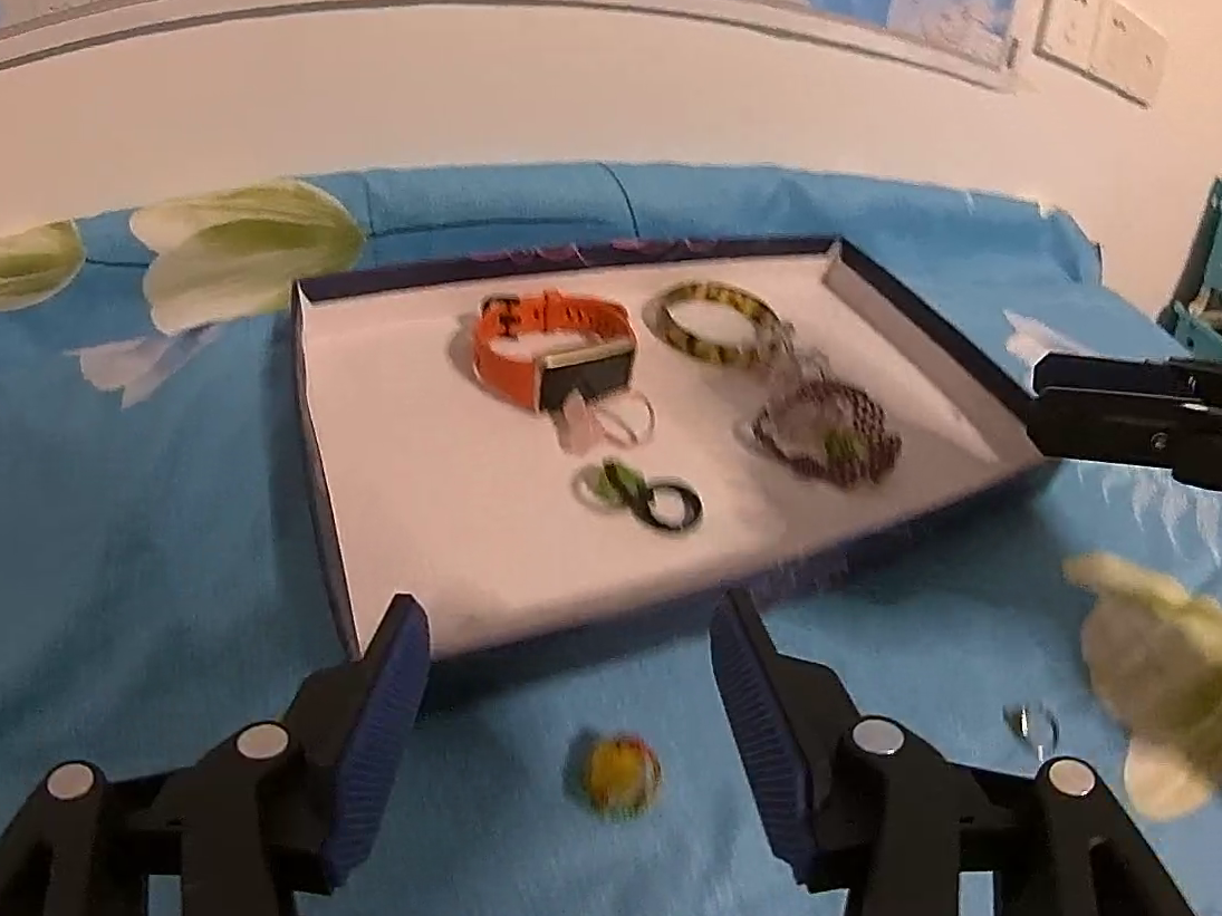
**Question:** Horizontally, relative to the blue floral cloth at pixel (49, 551), is the orange watch left or right in the picture?
**Answer:** right

**Question:** To get the orange watch onto the blue floral cloth at pixel (49, 551), is the required image direction down or up?
**Answer:** down

**Question:** Does the orange watch come in wider than 10cm? Return a boolean.
**Answer:** false

